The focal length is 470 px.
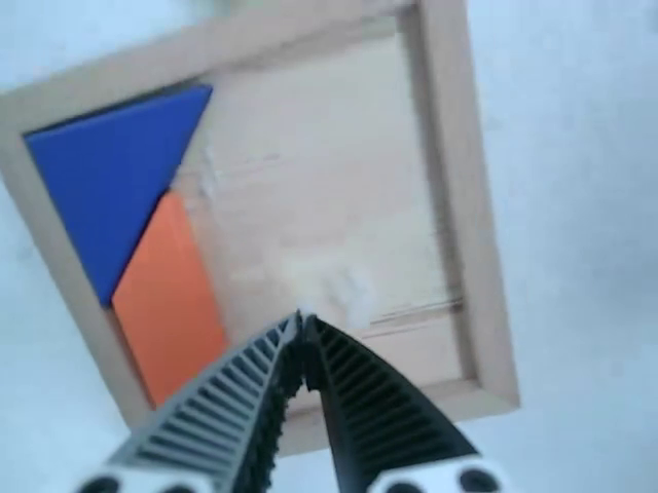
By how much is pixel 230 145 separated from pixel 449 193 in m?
0.057

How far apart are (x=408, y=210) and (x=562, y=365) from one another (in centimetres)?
7.1

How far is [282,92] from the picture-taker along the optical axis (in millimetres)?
112

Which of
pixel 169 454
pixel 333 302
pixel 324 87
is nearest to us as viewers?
pixel 169 454

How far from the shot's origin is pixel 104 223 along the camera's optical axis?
4.87 inches

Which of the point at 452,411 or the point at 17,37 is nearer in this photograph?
the point at 17,37

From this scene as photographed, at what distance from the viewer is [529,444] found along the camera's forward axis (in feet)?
0.510

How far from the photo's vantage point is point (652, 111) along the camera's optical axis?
0.114 meters

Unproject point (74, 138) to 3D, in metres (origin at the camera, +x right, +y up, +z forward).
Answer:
(-0.060, 0.025, 0.116)

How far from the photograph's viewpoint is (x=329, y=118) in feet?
0.375

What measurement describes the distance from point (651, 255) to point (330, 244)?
0.088 meters

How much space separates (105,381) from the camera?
0.146 metres

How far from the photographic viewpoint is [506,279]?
0.133 meters

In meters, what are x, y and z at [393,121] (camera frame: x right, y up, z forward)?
(0.018, 0.029, 0.114)

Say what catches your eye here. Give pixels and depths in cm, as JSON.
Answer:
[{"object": "large blue triangle", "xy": [114, 165], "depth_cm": 11.8}]

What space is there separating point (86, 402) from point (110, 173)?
0.275 feet

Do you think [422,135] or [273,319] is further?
[273,319]

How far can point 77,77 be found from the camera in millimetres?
115
